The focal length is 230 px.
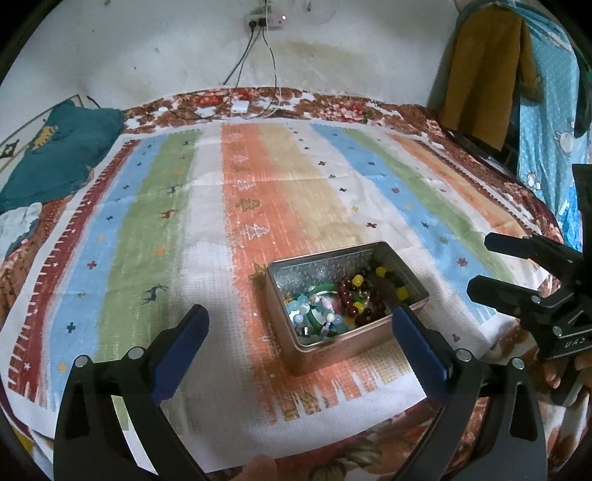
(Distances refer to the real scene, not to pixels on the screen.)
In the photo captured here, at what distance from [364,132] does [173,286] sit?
2.761ft

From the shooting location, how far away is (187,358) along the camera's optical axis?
0.08 metres

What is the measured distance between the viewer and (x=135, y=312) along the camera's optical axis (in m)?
0.20

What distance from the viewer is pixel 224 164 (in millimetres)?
473

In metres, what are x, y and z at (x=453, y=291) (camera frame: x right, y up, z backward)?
(0.233, -0.070, -0.284)

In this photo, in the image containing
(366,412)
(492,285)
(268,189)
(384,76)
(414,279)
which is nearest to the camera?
(492,285)

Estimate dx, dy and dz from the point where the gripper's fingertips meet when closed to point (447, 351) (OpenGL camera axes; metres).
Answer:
(0.055, -0.005, 0.066)

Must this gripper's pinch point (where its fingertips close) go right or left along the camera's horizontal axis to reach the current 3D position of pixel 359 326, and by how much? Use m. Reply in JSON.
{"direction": "right", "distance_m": 0.063}

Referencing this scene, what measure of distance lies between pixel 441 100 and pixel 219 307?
172.6cm

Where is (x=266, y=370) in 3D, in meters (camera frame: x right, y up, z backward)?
(-0.032, -0.120, -0.193)

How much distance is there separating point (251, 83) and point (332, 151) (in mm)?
674

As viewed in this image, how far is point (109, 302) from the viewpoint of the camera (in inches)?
8.01

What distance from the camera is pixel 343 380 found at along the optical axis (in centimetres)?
19.0

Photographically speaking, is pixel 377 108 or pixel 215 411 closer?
pixel 215 411

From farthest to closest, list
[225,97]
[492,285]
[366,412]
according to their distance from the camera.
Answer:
1. [225,97]
2. [366,412]
3. [492,285]

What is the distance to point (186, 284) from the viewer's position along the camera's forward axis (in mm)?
246

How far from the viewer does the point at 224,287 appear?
25.4 centimetres

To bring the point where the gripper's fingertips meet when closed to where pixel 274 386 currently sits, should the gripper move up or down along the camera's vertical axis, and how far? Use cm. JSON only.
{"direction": "down", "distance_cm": 9.7}

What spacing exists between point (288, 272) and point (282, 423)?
0.15 metres

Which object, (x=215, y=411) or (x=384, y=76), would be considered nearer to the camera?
(x=215, y=411)

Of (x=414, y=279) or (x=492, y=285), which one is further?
(x=414, y=279)

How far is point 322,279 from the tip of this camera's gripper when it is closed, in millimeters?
128

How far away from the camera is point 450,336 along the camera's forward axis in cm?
22.2

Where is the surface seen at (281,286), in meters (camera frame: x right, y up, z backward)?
(-0.020, -0.044, -0.234)

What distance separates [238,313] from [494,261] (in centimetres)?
48.3

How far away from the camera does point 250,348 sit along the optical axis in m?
0.21

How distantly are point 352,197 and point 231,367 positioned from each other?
1.196 feet
